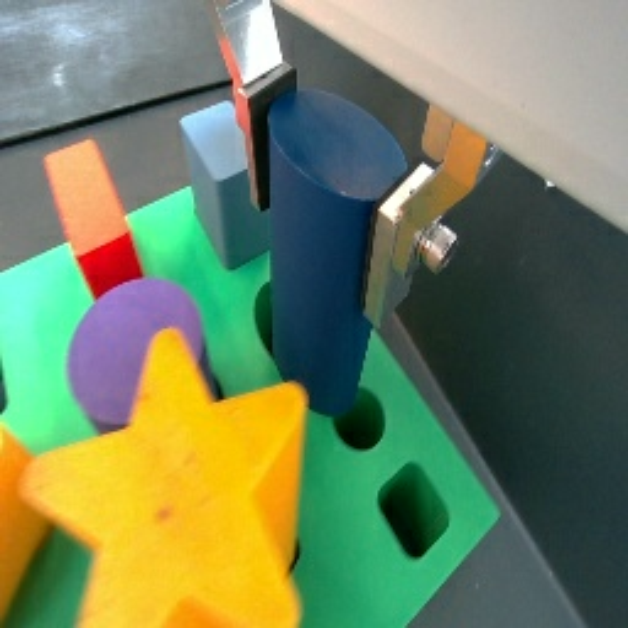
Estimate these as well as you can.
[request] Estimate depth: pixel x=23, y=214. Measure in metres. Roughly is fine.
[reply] 0.31
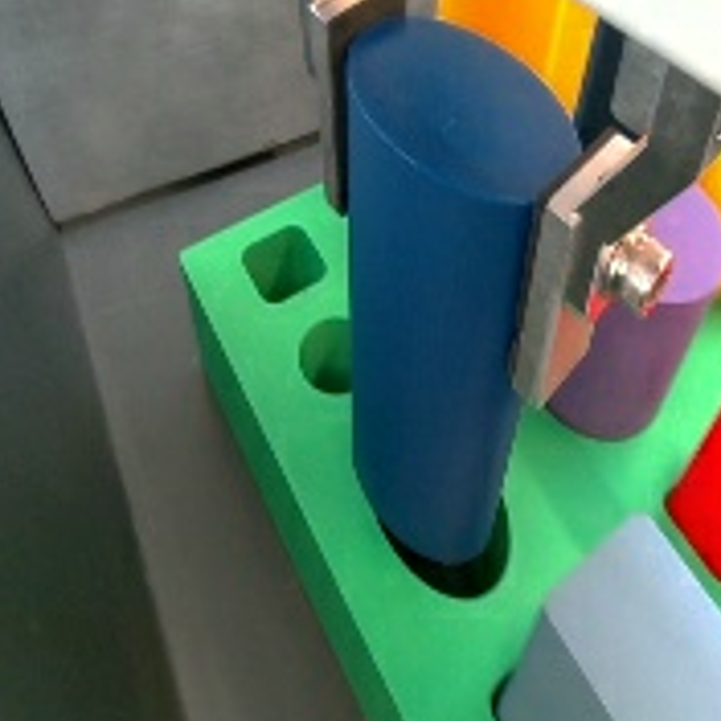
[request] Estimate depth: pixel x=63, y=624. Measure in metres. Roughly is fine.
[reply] 0.18
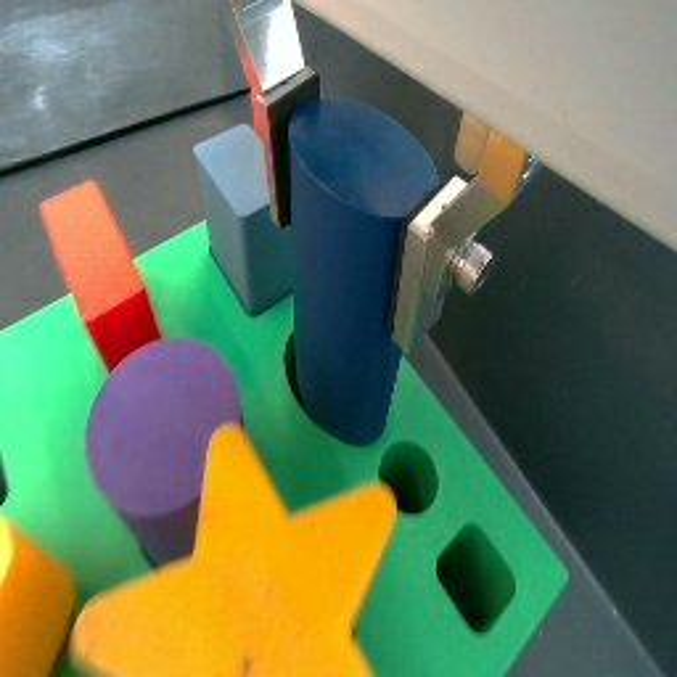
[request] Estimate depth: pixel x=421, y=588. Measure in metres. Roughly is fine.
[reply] 0.16
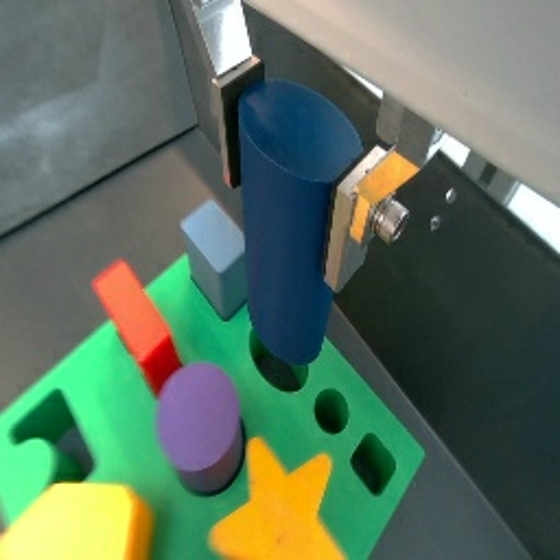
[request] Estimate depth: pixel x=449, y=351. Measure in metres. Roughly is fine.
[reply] 0.27
